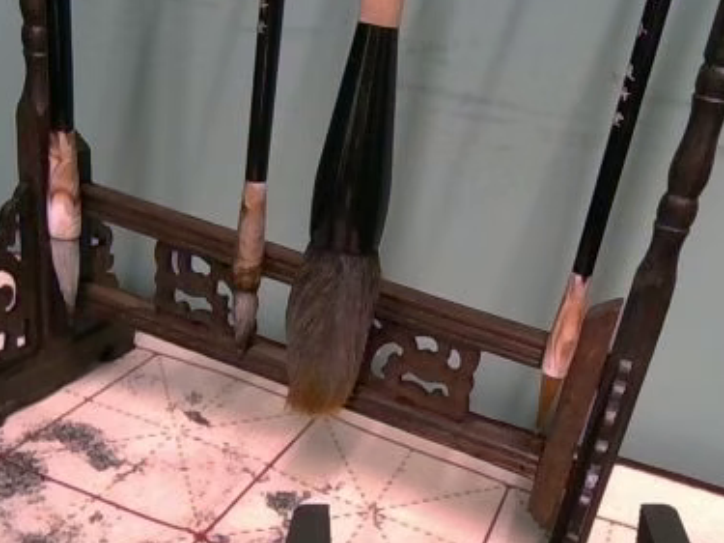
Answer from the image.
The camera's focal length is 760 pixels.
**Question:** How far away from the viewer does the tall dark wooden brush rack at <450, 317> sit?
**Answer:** about 27.4 cm

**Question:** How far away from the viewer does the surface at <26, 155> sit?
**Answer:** about 33.2 cm

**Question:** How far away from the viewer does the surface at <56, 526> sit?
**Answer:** about 30.2 cm

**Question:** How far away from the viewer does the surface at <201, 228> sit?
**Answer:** about 31.7 cm

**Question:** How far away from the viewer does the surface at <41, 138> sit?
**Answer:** about 32.5 cm

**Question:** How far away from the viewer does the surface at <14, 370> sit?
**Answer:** about 35.5 cm

